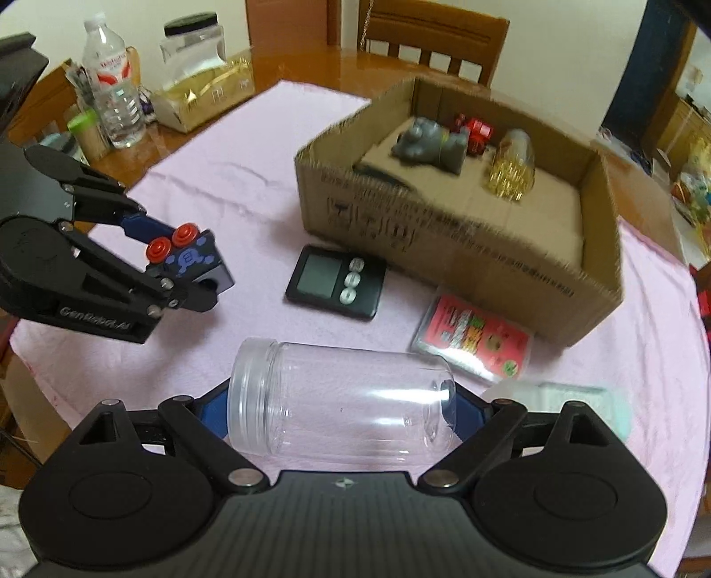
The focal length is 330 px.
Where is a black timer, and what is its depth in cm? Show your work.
Location: (339, 282)
Opposite edges: (294, 269), (380, 291)
Span in the image = √((380 - 294)² + (291 - 269)²) = 89 px
True span ≈ 6.8 cm
Distance from the camera = focal length × true span / span in the image = 330 × 6.8 / 89 = 25.2 cm
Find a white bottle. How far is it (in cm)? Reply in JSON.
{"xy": [109, 83], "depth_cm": 28.0}
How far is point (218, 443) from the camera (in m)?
0.068
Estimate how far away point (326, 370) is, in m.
0.115
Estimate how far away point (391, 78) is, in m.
0.464
